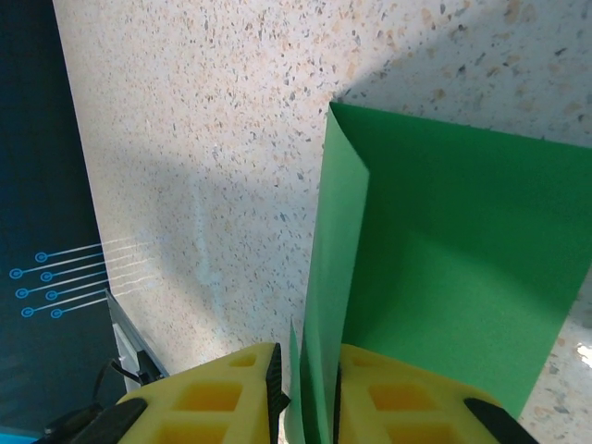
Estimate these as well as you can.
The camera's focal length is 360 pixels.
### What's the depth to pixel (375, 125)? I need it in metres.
I'd say 0.124 m.

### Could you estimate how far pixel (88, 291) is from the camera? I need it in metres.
Roughly 0.671 m from the viewpoint.

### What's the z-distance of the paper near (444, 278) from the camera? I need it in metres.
Around 0.116 m.

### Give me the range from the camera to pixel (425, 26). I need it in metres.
It's roughly 0.106 m from the lens.

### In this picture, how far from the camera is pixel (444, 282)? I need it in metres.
Maybe 0.116 m.

